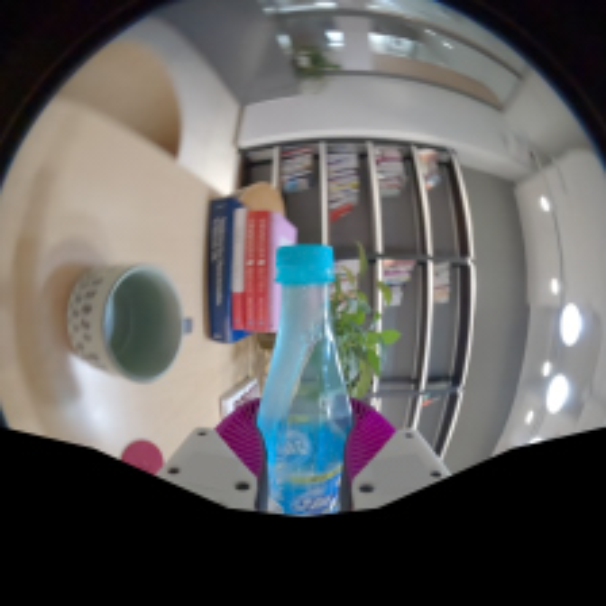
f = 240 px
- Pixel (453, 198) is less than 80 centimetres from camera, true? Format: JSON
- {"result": false}
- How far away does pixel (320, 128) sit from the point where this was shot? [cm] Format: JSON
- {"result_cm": 160.9}
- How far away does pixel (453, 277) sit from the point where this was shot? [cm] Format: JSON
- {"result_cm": 185.5}
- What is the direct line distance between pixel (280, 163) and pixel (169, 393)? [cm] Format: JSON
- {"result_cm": 209.8}
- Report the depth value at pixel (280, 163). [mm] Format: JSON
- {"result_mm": 1861}
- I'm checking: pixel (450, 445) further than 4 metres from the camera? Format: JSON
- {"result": false}
